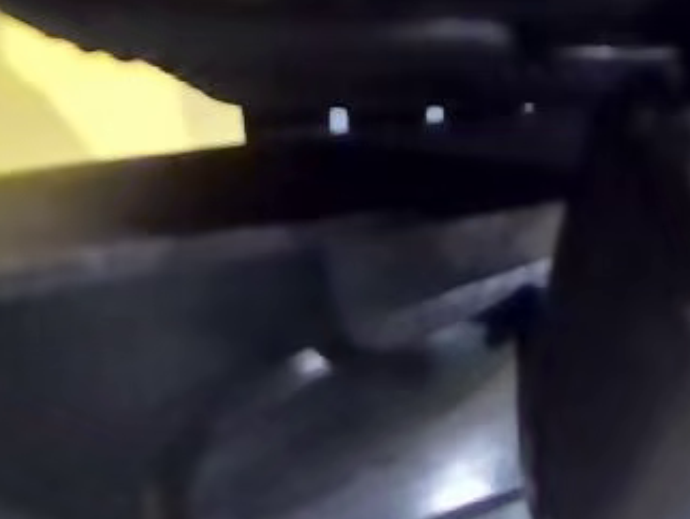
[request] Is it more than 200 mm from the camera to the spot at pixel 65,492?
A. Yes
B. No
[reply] B
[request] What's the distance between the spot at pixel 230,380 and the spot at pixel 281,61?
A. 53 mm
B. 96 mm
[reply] A
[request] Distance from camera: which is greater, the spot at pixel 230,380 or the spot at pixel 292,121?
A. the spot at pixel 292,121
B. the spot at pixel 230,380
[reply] B
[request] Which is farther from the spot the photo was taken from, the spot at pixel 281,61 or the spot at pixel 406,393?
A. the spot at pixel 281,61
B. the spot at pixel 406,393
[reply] B
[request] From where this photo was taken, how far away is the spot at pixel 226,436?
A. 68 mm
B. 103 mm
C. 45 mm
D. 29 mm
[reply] B
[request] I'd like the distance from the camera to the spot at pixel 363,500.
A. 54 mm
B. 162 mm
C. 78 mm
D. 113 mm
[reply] D
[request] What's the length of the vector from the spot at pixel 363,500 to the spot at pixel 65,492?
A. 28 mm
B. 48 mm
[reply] B
